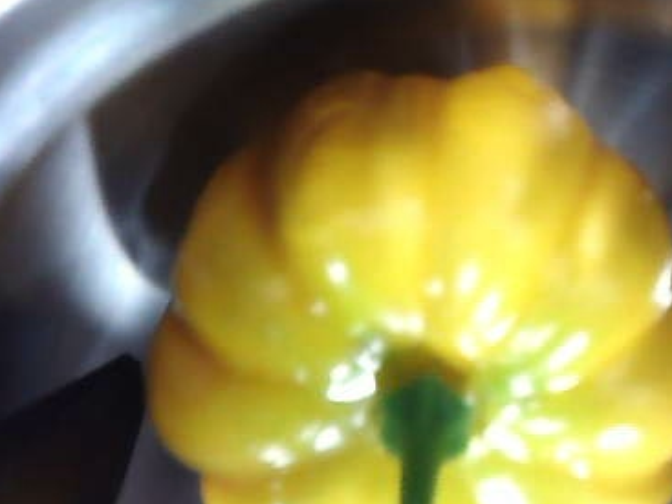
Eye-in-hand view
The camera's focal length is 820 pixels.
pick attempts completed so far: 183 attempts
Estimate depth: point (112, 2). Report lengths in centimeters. ~10.3 cm
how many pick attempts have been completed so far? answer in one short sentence 183 pick attempts have been completed so far.
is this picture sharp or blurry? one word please blurry
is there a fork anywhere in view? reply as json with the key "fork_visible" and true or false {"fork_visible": false}
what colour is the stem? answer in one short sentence the stem is green.
